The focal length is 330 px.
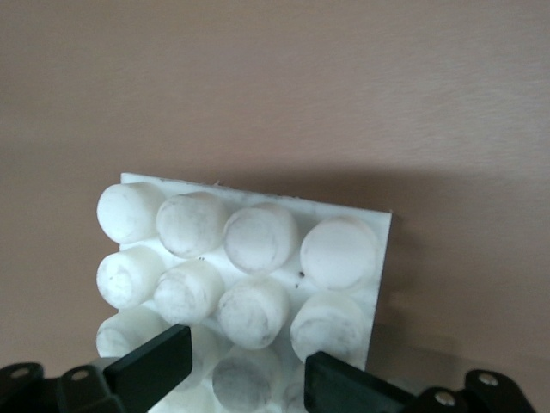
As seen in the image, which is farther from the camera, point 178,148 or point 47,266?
point 47,266

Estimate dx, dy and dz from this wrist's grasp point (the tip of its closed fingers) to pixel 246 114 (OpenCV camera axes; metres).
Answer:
(-0.005, -0.106, 0.001)

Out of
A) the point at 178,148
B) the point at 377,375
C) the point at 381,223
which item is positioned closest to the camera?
the point at 381,223

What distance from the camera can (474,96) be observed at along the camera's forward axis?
0.427 ft

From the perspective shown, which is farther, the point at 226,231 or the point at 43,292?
the point at 43,292

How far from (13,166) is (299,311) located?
22.3cm

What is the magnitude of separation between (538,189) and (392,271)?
0.213 ft

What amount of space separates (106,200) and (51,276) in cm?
11.7

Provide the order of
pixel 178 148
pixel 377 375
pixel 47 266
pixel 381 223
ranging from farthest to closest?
pixel 47 266 → pixel 178 148 → pixel 377 375 → pixel 381 223

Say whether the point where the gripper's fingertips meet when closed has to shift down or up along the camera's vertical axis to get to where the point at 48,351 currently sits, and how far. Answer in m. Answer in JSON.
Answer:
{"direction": "down", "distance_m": 0.046}

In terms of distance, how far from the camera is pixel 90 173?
0.672 feet

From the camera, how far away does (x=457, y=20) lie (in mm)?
129

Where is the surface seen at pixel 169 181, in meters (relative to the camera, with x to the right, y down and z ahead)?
(-0.053, -0.013, 0.164)

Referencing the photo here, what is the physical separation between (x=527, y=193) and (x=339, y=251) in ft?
0.257

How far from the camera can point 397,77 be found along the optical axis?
0.138m

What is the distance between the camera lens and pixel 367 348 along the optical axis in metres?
0.130

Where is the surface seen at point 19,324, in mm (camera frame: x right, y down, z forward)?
(-195, 88, 249)

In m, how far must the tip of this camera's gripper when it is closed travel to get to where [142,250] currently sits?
0.069

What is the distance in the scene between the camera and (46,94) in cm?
20.8

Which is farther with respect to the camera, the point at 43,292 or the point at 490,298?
the point at 43,292

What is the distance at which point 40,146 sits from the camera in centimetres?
21.6

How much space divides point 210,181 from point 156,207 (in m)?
0.032

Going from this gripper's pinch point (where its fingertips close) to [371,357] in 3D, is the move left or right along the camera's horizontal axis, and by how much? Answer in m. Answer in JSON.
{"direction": "right", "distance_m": 0.056}

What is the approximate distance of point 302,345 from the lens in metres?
0.132

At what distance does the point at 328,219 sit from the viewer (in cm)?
12.7

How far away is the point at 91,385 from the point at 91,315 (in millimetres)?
143

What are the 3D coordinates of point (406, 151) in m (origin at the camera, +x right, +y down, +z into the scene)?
(0.055, -0.024, 0.141)
